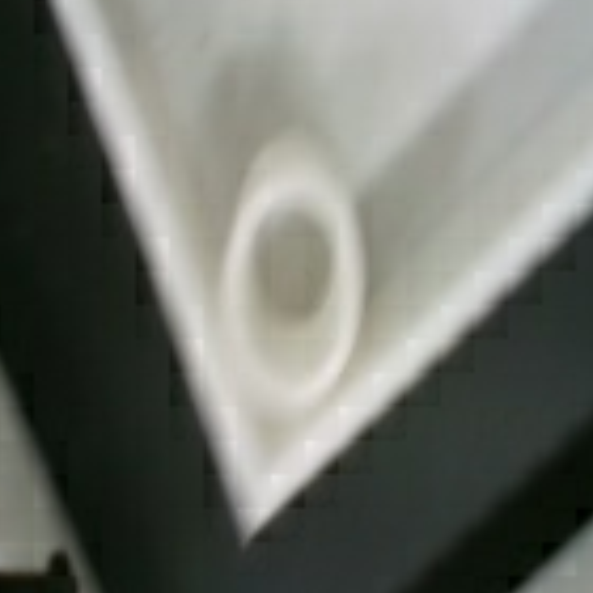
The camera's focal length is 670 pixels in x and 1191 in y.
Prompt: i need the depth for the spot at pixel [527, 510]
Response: approx. 21.2 cm

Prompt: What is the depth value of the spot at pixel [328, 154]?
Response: approx. 19.0 cm

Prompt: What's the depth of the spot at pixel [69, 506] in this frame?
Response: approx. 20.9 cm

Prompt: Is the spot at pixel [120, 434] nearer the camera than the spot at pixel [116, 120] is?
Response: no

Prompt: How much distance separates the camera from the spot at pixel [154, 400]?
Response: approx. 20.4 cm

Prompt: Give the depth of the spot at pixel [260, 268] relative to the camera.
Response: approx. 19.0 cm

